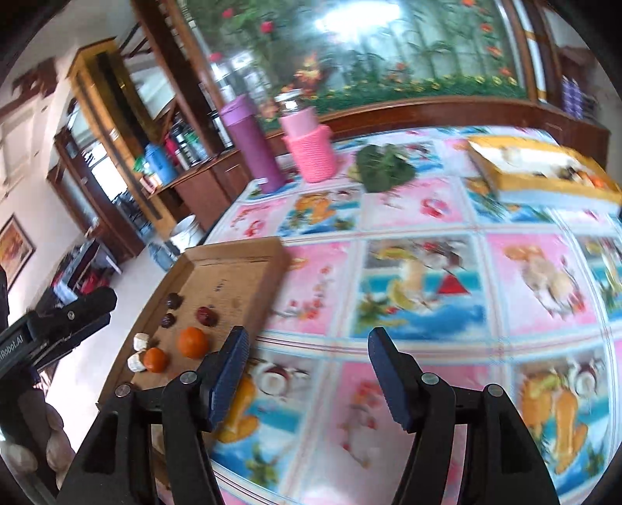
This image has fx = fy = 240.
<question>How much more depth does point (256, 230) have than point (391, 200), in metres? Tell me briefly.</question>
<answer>I'd say 0.076m.</answer>
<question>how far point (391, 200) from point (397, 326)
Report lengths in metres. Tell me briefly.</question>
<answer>Just about 0.204m.</answer>
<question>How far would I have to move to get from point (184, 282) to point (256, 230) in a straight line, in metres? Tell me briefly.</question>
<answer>About 0.155m apart.</answer>
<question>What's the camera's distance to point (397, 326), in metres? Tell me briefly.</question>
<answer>0.193m from the camera.</answer>
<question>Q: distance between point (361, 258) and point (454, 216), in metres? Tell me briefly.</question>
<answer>About 0.135m, straight-line.</answer>
